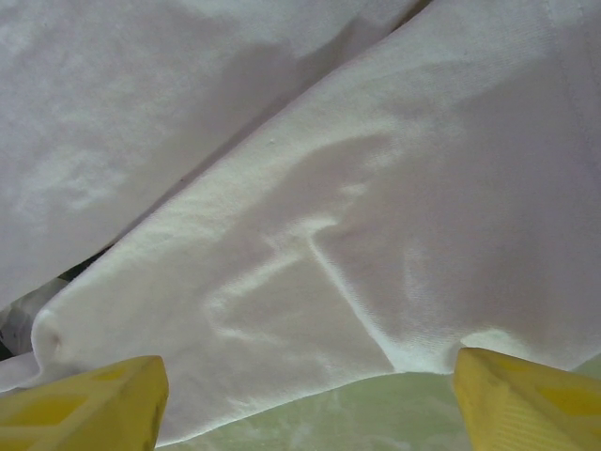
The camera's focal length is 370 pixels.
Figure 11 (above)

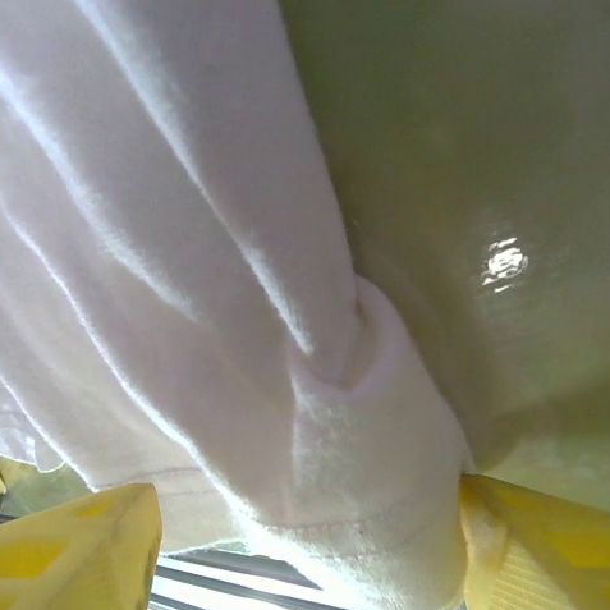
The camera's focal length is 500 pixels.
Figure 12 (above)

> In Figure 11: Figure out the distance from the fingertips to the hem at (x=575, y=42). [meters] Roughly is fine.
0.12 m
